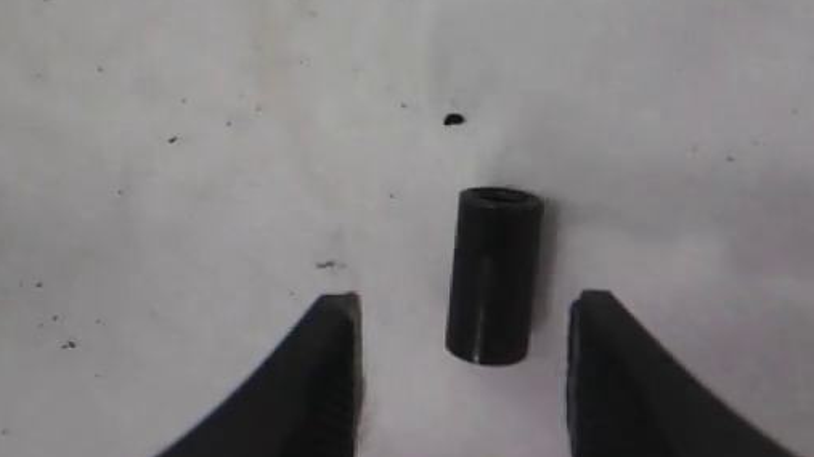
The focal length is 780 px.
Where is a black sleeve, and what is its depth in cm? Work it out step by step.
Location: (496, 275)
Edges: (484, 365), (504, 188)
Apparent span = sqrt((504 - 484)^2 + (365 - 188)^2) = 178 px
Actual span ≈ 3.7 cm
Distance from the camera = focal length * actual span / apparent span = 780 * 3.7 / 178 = 16.2 cm
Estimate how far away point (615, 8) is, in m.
0.163
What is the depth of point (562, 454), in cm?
17.5
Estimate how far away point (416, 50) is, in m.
0.172
